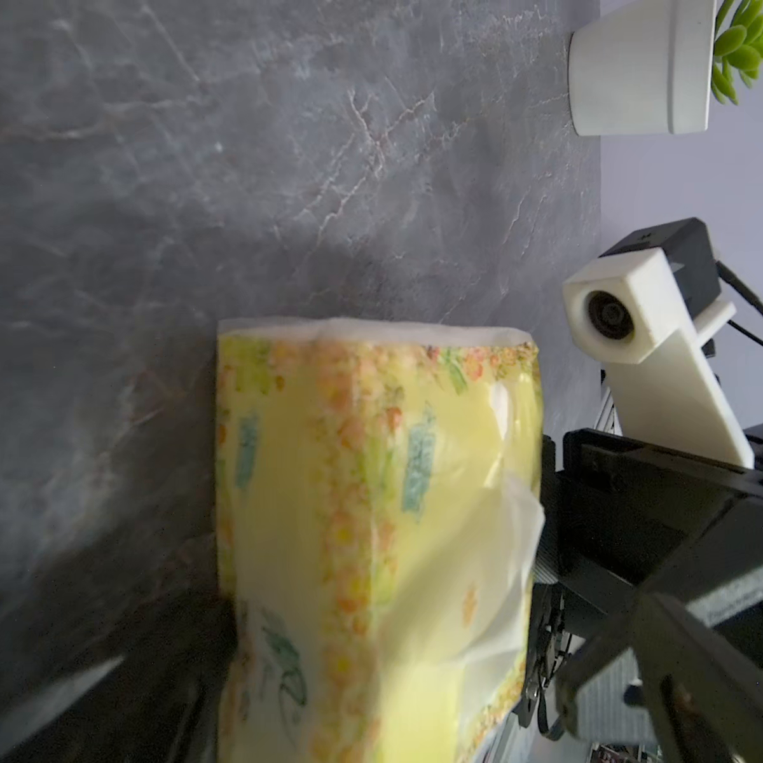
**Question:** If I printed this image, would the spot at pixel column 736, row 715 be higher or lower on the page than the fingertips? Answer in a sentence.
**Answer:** In the image, the spot at pixel column 736, row 715 appears lower than the fingertips.

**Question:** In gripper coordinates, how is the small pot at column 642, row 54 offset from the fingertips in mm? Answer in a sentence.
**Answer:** Shift 140 mm to the right, 137 mm up and 271 mm forward.

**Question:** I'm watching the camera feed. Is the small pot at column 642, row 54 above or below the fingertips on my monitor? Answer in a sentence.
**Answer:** In the image, the small pot at column 642, row 54 is above the fingertips.

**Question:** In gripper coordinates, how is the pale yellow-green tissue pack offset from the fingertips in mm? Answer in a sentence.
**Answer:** Shift 8 mm to the left, 47 mm up and 1 mm forward.

